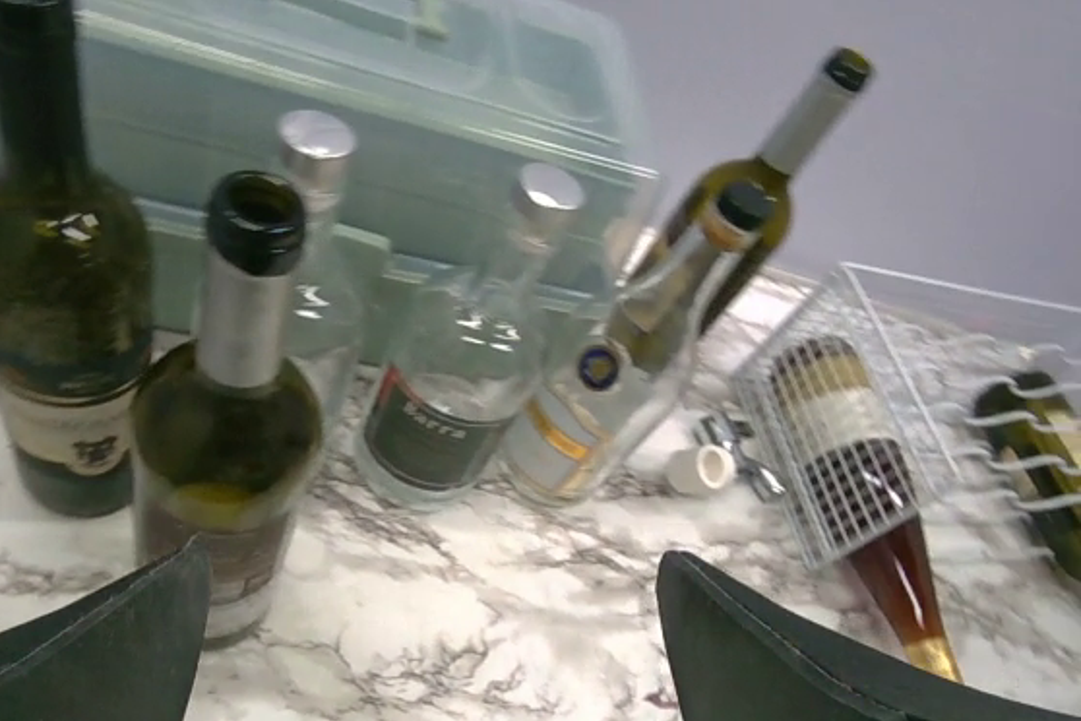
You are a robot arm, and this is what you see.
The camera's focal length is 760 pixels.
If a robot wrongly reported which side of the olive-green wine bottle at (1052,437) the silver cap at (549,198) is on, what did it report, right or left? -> Right.
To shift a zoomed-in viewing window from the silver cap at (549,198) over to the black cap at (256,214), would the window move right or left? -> Left.
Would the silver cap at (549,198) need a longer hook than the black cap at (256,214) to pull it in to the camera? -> Yes.
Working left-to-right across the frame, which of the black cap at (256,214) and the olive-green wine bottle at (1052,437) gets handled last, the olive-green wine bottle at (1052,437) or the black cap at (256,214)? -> The olive-green wine bottle.
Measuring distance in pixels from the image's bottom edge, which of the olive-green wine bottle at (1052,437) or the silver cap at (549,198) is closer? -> The olive-green wine bottle.
